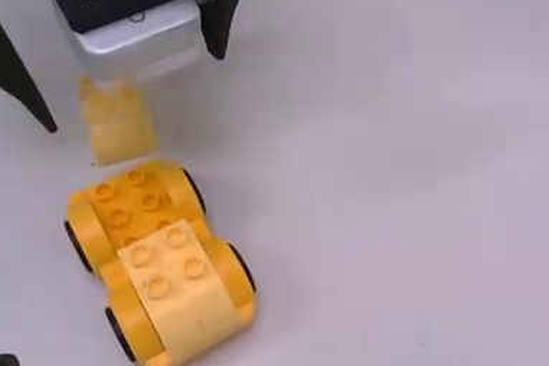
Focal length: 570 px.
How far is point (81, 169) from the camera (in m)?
0.30
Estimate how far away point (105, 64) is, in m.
0.18
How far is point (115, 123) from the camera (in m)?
0.29
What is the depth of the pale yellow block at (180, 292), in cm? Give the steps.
Actual span ~ 5.3 cm
Edges: (151, 235), (208, 348)
Span in the image = sqrt((208 - 151)**2 + (348 - 235)**2) = 127 px
Distance from the camera = focal length * actual span / span in the image = 570 * 5.3 / 127 = 23.8 cm
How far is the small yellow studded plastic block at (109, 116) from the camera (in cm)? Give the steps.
Actual span ~ 3.1 cm
Edges: (86, 123), (146, 107)
Span in the image = sqrt((146 - 86)**2 + (123 - 107)**2) = 62 px
Distance from the camera = focal length * actual span / span in the image = 570 * 3.1 / 62 = 28.5 cm
